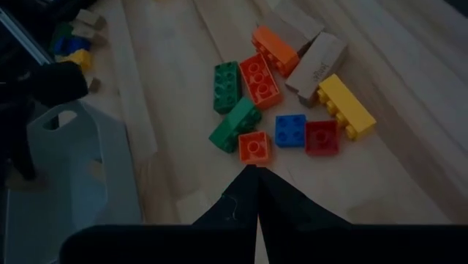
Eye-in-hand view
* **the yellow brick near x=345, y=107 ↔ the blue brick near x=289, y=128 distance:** 5.9 cm
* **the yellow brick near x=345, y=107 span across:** 2.6 cm
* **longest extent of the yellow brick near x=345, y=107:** 6.6 cm
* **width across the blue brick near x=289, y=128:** 3.1 cm
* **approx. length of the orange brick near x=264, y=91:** 7.0 cm
